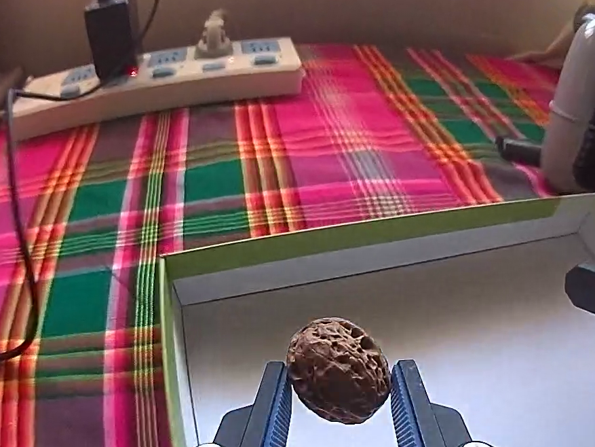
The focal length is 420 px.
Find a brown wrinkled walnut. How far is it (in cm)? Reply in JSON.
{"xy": [338, 369], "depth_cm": 10.0}
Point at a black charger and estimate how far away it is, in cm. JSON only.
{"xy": [111, 35], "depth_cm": 25.1}
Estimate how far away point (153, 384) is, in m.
0.156
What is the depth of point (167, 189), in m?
0.232
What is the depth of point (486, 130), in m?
0.316
